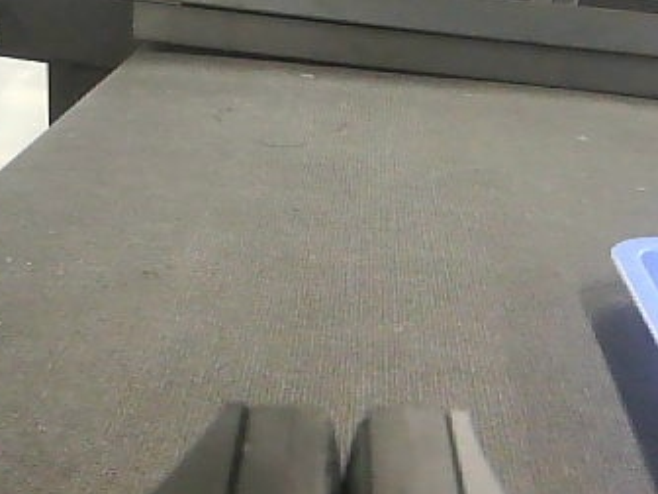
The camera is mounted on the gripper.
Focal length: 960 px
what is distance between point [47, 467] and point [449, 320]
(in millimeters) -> 219
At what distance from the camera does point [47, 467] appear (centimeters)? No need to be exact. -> 34
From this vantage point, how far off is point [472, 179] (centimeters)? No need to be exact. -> 70
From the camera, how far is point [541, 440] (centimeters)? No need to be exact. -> 39
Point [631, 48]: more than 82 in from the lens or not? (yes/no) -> no
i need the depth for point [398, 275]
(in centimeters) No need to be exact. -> 53
